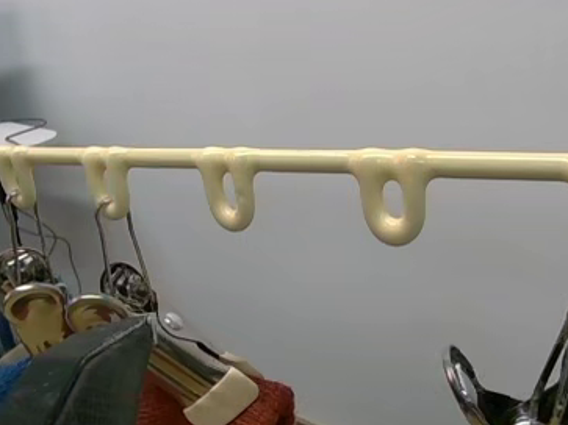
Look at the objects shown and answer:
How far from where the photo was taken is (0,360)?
164 millimetres

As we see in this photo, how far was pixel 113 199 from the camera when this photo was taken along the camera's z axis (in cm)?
14.8

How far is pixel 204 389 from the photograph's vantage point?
13.6 cm

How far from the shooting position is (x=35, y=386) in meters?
0.074

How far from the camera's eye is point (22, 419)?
6.8 centimetres

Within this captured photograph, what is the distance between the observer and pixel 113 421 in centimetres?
8.5

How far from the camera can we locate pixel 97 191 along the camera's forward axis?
0.149 metres

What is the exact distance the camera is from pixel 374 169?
0.357ft

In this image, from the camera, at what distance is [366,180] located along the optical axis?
111mm
